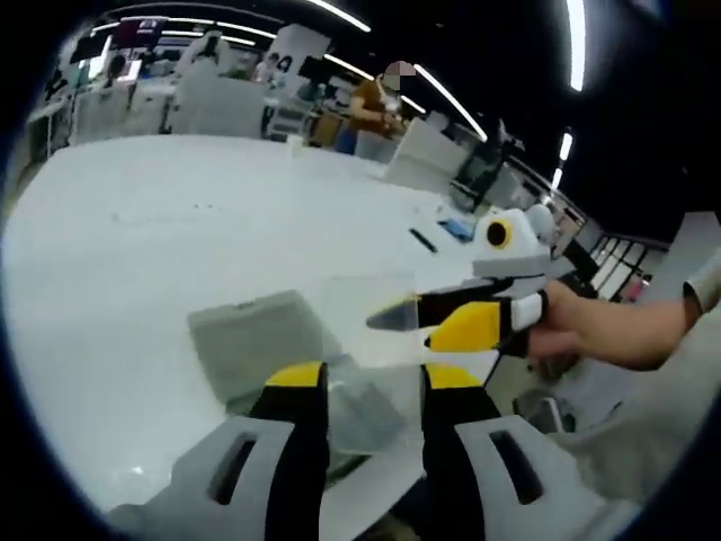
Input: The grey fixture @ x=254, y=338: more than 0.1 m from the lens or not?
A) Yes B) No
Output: A
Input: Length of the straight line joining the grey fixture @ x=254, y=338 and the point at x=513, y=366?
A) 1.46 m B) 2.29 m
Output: B
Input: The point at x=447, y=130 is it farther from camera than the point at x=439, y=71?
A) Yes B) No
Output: A
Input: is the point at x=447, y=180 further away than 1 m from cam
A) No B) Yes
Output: B
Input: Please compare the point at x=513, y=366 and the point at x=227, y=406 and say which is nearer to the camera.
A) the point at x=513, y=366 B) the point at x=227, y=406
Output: B
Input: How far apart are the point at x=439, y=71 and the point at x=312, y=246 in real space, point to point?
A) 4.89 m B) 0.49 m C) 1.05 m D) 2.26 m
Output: A
